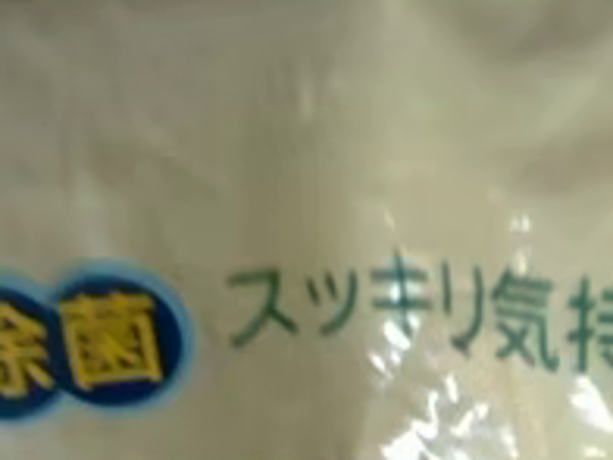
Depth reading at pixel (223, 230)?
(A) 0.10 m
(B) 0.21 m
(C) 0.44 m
A
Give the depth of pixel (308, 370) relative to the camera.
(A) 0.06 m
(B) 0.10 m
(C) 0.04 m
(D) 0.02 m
B
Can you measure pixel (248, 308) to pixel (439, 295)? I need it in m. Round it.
0.02 m
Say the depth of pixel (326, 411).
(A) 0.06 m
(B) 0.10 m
B
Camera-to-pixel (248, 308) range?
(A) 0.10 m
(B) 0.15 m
A
